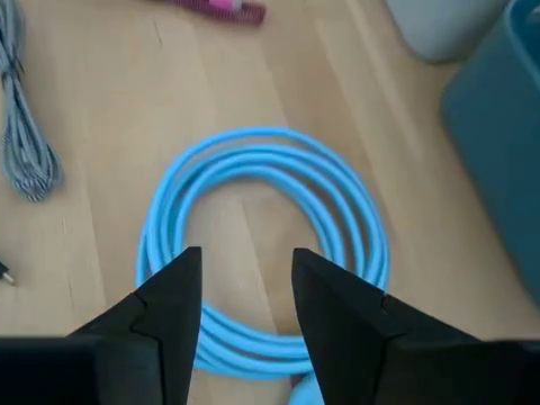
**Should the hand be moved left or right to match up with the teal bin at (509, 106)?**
Right.

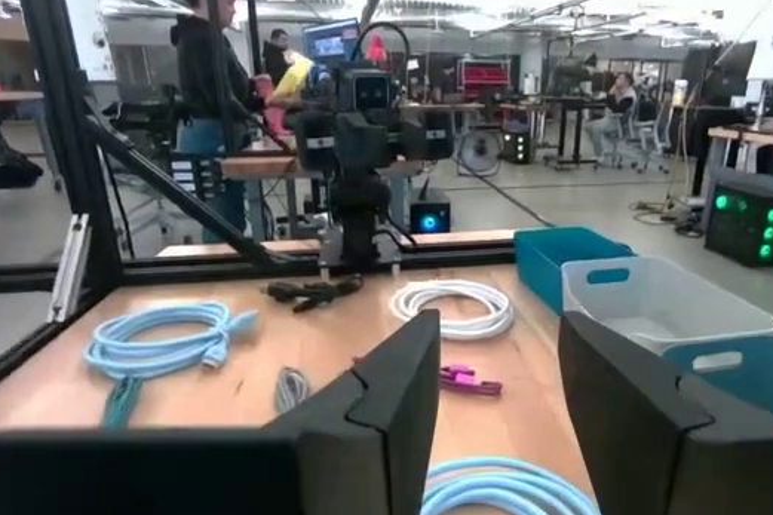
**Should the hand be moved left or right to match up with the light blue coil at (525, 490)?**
Right.

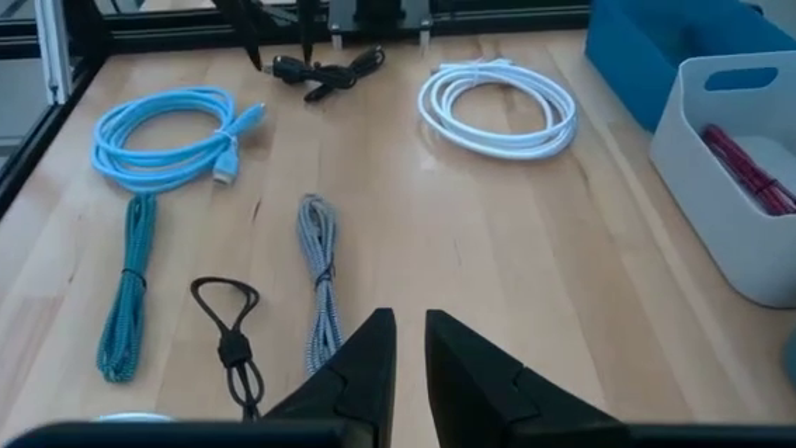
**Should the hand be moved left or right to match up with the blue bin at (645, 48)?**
Right.

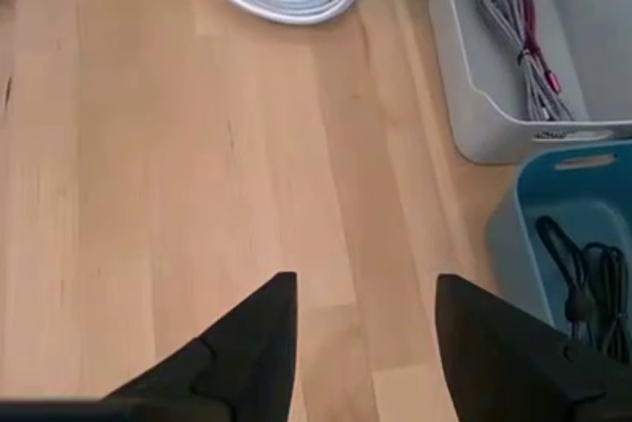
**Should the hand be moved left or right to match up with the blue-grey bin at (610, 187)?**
Right.

